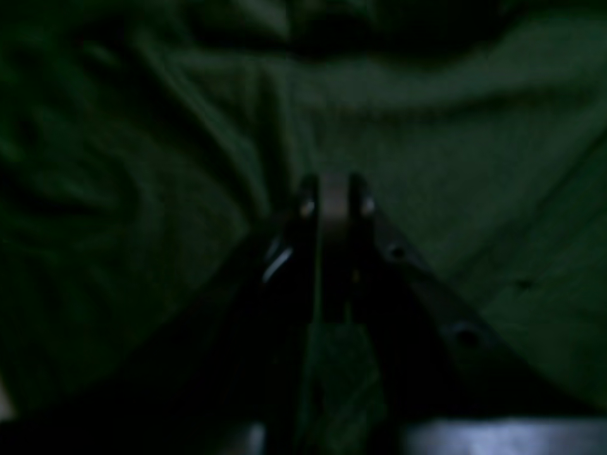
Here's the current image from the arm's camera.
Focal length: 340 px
How much distance separates the camera from the spot at (465, 196)?
(A) 37.8 cm
(B) 17.4 cm
(C) 81.9 cm

(B)

If you stretched a string from the spot at (267, 83) straight to the spot at (135, 49), how long would it be?
(A) 6.8 cm
(B) 4.6 cm

(A)

what is distance of the spot at (561, 164) to the camera
(A) 17.7 cm
(B) 9.9 cm
(C) 31.7 cm

(A)

Give an estimate of the distance between the spot at (561, 164) and the spot at (552, 239).
(A) 4.3 cm
(B) 22.5 cm
(C) 12.9 cm
(D) 7.4 cm

(A)

How far would I have to move to get from the spot at (342, 121) to the spot at (588, 67) in a straight line?
(A) 154.8 cm
(B) 15.4 cm
(C) 33.2 cm
(D) 71.7 cm

(B)

What depth would a depth sensor at the camera report for the spot at (267, 83)?
(A) 10.3 cm
(B) 18.2 cm

(B)

what depth is the spot at (342, 121) at
(A) 32.7 cm
(B) 59.0 cm
(C) 18.1 cm

(C)

I want to know how far the spot at (552, 239) is from the camera.
(A) 17.0 cm
(B) 29.9 cm
(C) 9.6 cm
(D) 5.5 cm

(A)

